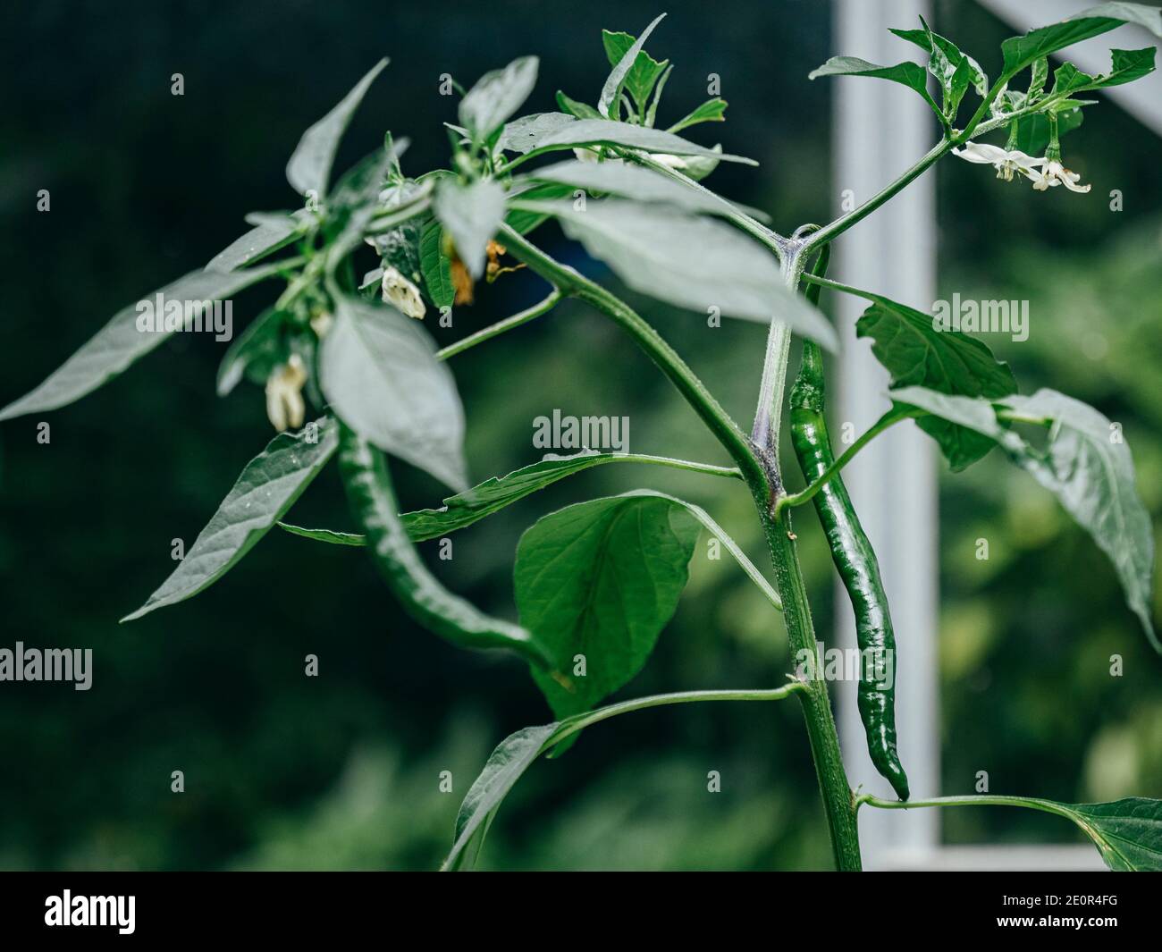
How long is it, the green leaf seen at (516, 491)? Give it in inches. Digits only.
4.5
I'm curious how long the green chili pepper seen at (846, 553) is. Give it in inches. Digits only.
5.3
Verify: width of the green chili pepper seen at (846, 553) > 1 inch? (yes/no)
no
